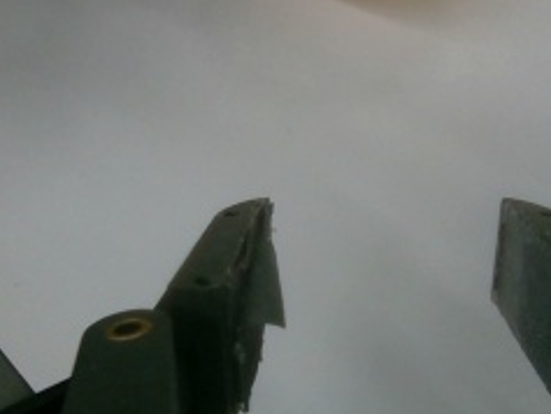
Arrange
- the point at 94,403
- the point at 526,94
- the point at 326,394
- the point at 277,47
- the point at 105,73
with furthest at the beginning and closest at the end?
1. the point at 105,73
2. the point at 277,47
3. the point at 526,94
4. the point at 326,394
5. the point at 94,403

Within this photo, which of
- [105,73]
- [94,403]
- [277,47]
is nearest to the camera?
[94,403]

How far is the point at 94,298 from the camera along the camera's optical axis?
20.0 centimetres

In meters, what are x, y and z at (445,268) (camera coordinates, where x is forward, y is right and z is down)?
(0.168, 0.058, 0.021)

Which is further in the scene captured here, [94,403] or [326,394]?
[326,394]

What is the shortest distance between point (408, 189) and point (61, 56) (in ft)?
0.644

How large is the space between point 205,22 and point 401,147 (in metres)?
0.127

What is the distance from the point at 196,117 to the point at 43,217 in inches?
3.02

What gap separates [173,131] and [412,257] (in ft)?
0.393

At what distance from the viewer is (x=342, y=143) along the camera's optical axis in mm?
203

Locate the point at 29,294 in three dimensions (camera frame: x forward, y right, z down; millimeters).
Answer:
(210, -95, 34)

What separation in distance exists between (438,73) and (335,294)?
0.342 ft

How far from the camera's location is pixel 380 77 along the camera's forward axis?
21.3 centimetres

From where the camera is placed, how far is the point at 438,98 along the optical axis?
7.90 inches

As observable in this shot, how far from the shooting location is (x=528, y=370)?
146 millimetres

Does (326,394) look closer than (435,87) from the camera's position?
Yes

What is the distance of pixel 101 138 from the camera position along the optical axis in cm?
23.9

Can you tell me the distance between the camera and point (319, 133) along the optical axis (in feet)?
0.683

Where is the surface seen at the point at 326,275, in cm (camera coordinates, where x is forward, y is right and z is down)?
(17.9, 1.9, 2.4)

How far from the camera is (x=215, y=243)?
8.8 cm

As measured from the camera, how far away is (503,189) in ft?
0.573

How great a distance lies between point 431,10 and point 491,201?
10.2cm
